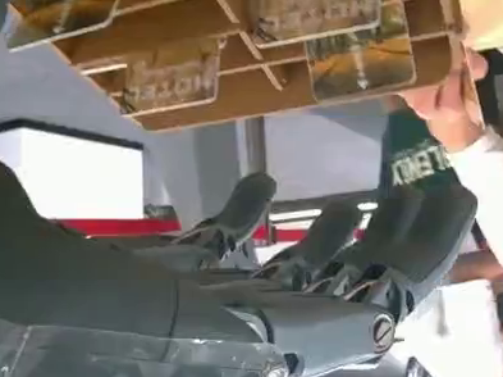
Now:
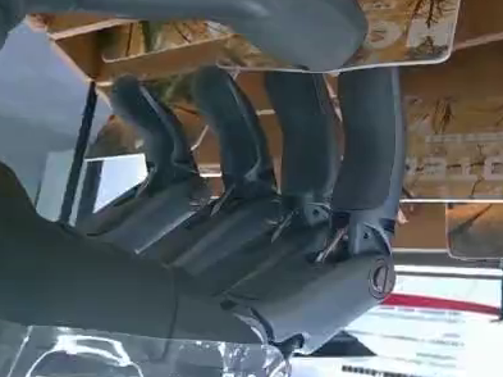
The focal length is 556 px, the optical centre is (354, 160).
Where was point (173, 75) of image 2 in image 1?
out of view
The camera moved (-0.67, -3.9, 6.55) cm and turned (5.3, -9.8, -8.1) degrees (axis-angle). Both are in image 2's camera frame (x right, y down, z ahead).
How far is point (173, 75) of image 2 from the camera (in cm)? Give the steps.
In image 1: out of view, so can't triangulate
Depth by eye ≈ 19.7 cm
